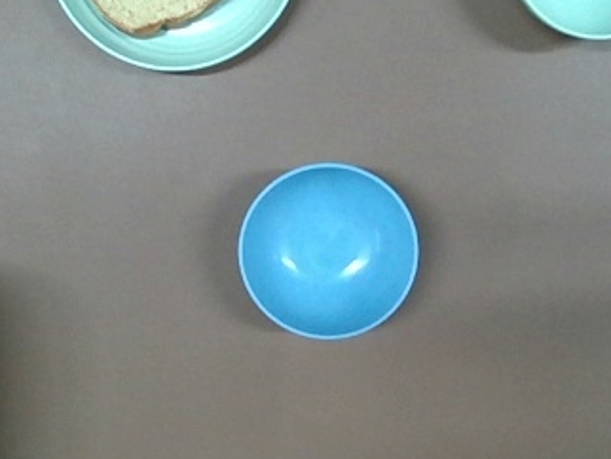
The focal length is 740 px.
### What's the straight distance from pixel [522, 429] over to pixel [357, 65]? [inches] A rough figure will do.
13 in

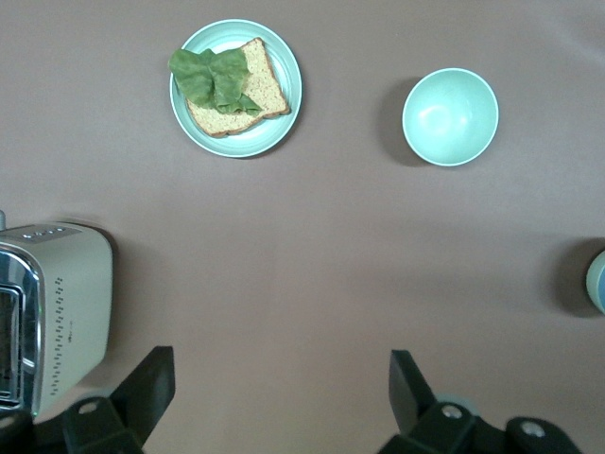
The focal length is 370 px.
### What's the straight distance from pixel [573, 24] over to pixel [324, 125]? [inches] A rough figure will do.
16 in

